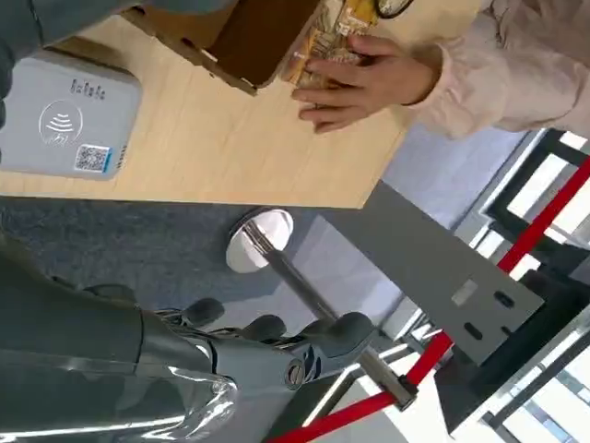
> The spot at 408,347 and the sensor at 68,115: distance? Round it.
148in.
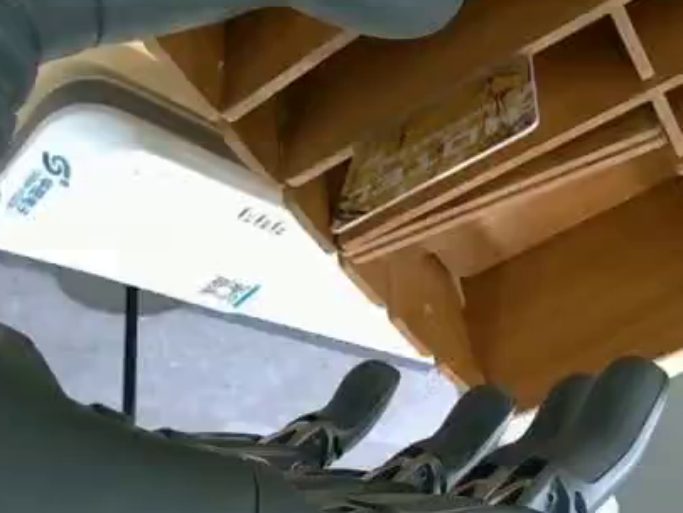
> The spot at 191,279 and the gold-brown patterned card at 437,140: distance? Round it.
8in.
